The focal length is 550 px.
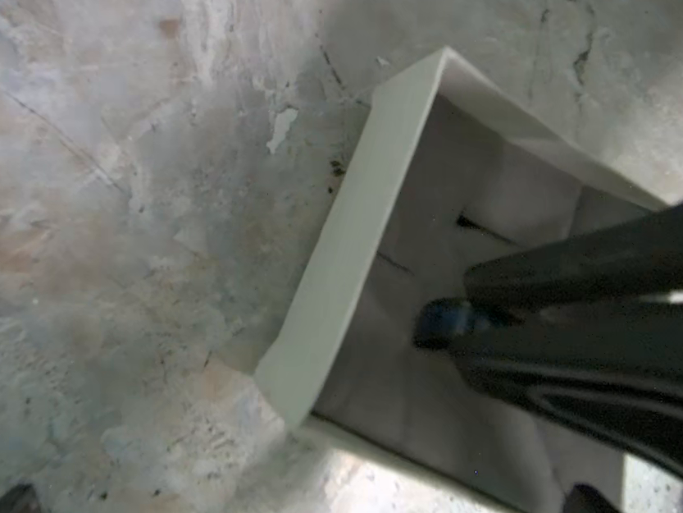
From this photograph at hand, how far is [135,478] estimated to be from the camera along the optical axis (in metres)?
0.117

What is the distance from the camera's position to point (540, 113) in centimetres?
15.4

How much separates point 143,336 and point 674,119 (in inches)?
6.48

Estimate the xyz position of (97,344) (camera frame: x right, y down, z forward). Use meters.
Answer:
(-0.051, 0.017, 0.113)

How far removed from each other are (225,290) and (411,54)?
72 millimetres

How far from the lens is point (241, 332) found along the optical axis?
124 millimetres

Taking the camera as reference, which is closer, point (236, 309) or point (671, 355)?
point (671, 355)

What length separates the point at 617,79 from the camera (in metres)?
0.165

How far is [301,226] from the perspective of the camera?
129 millimetres

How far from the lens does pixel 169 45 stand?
11.5 cm

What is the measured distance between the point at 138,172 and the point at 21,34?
0.035 meters

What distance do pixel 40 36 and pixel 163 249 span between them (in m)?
0.048

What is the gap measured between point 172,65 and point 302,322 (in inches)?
2.36

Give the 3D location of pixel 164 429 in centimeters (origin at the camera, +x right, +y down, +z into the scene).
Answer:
(-3.8, 3.4, 11.9)

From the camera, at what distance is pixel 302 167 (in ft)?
0.420

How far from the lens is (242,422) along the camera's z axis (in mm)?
125

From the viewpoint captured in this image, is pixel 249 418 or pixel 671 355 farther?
pixel 249 418

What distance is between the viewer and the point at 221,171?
0.121 metres

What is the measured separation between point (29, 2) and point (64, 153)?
30 millimetres

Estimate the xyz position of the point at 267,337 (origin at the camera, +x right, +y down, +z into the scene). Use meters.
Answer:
(-0.017, 0.017, 0.127)

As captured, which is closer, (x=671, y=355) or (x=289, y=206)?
(x=671, y=355)

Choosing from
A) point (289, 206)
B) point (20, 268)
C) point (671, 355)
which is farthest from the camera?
point (289, 206)

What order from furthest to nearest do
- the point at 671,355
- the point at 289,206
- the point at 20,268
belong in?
the point at 289,206 > the point at 20,268 > the point at 671,355
